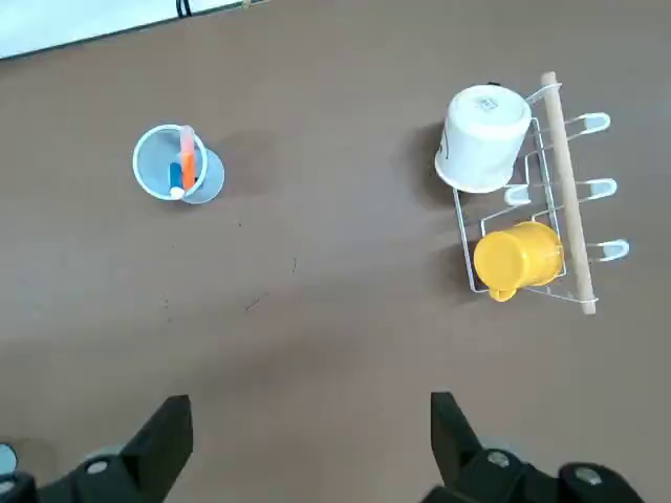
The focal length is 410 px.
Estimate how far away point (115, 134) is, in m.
0.578
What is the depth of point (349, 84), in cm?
57.0
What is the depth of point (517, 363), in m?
0.588
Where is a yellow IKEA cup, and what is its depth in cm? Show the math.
Pixel: (516, 257)
Endpoints: (478, 275), (559, 241)
Apparent size = √((559 - 478)² + (275 - 241)²) = 88 px
Actual size ≈ 9.6 cm
Distance from the camera = focal length × actual size / apparent size = 410 × 9.6 / 88 = 44.7 cm
